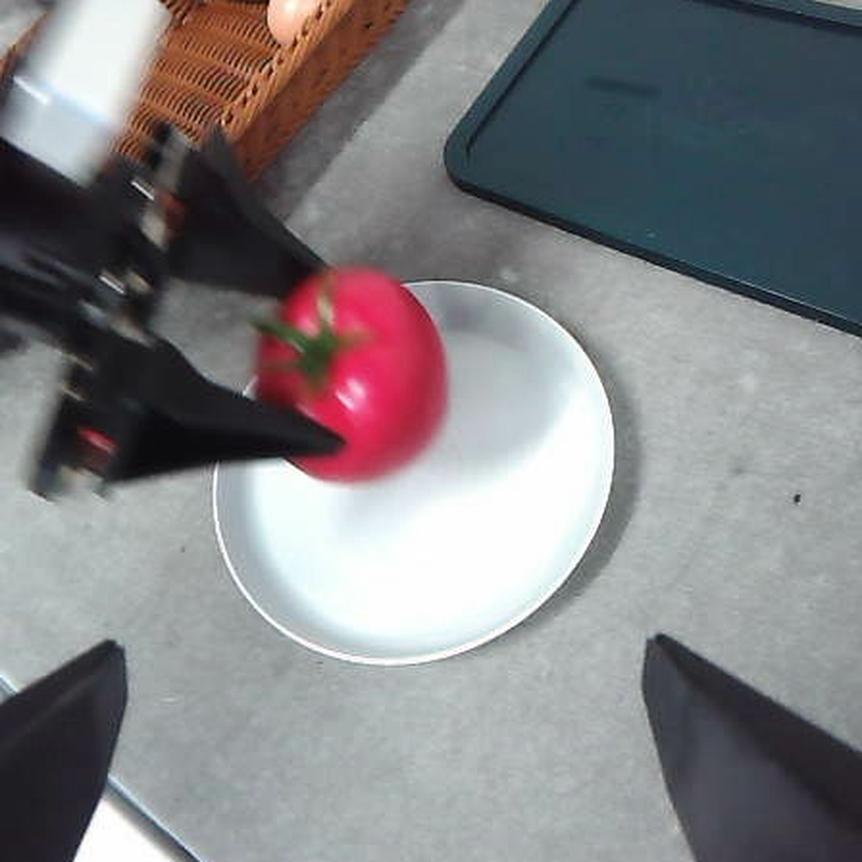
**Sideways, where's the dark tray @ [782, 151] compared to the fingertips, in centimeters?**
Around 18.6 cm right.

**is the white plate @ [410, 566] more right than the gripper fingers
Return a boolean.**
true

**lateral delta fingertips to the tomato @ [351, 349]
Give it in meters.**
Should be 0.012 m left.

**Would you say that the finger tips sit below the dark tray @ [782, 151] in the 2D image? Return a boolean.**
True.

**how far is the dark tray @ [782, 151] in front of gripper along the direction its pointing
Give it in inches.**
12.9 in.

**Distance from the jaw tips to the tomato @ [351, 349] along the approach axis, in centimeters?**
About 18.1 cm, forward only.

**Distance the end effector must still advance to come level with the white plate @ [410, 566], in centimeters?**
Around 23.4 cm forward.

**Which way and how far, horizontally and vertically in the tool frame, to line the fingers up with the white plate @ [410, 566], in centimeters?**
Move the gripper 1.1 cm right and 11.1 cm down.

